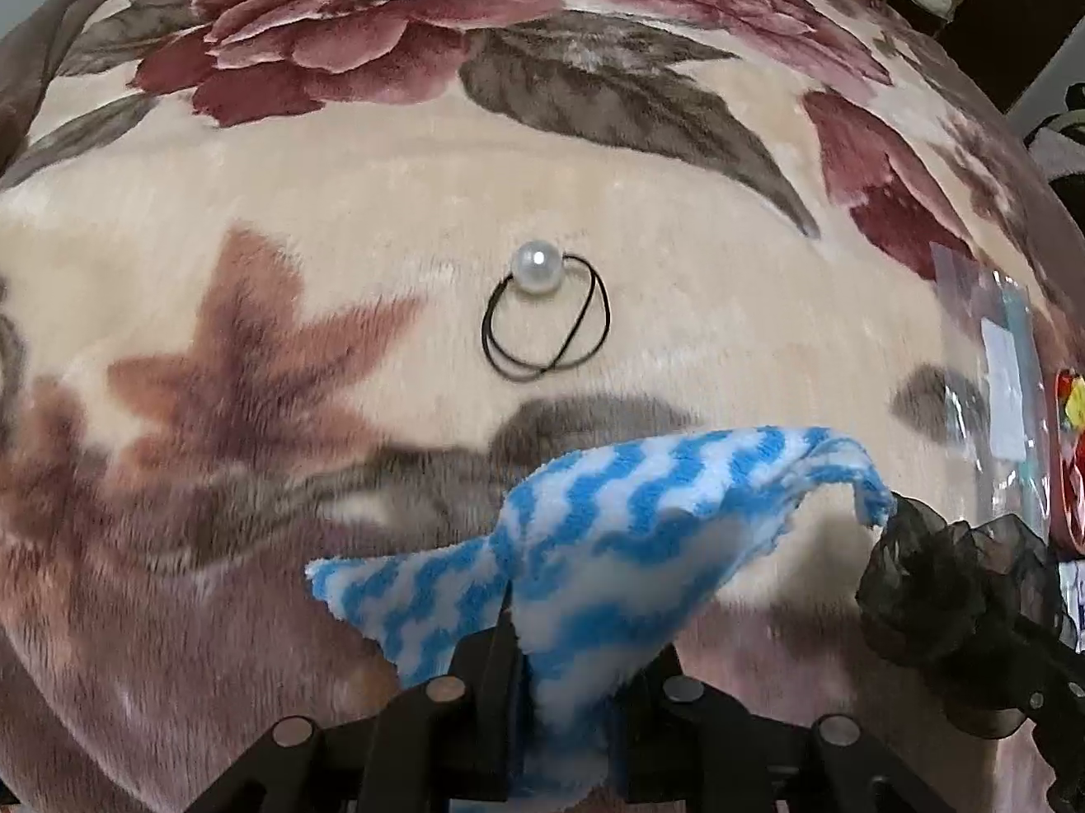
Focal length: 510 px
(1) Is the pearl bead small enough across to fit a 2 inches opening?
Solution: Yes.
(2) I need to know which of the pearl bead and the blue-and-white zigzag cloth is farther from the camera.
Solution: The pearl bead.
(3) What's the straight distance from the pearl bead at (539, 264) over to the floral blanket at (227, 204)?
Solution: 7.6 inches.
